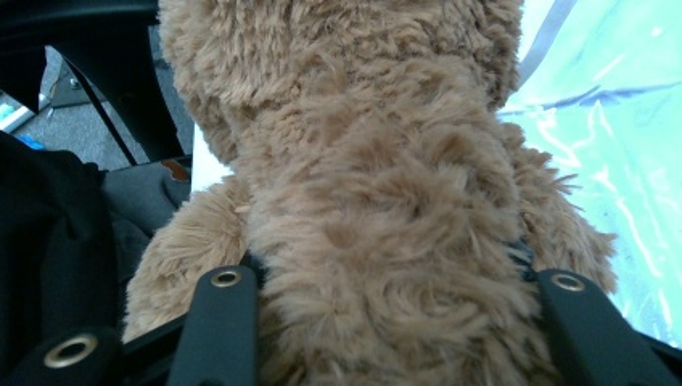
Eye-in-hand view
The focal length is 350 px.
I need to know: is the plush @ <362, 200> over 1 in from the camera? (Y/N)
Y
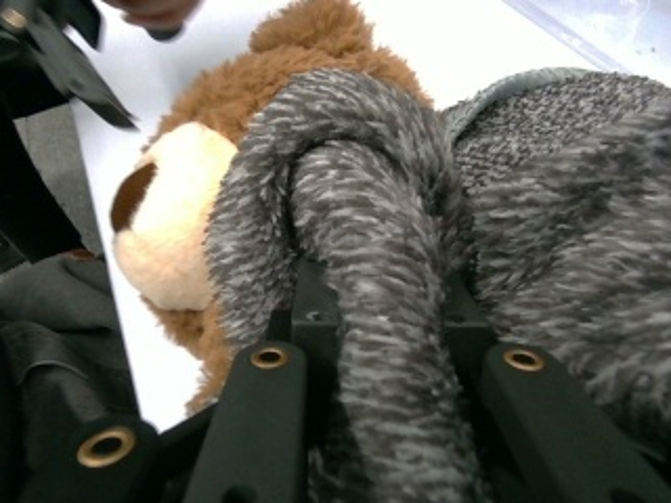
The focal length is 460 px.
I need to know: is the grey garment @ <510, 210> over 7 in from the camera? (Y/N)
N
